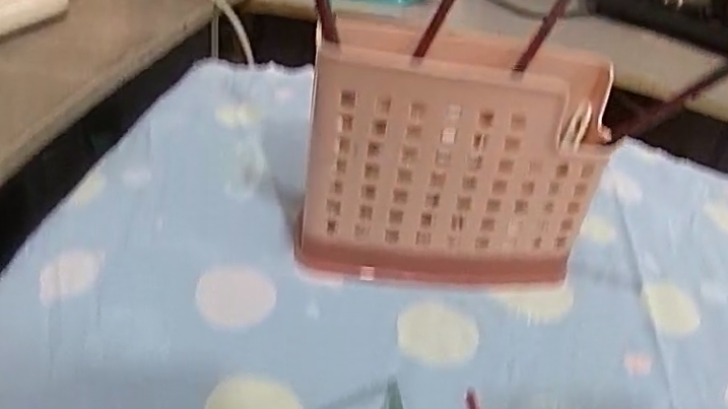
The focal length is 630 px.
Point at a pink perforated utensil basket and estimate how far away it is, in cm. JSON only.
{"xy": [452, 165], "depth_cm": 35.1}
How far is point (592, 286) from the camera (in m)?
0.427
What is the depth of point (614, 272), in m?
0.444
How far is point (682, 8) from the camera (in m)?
0.827
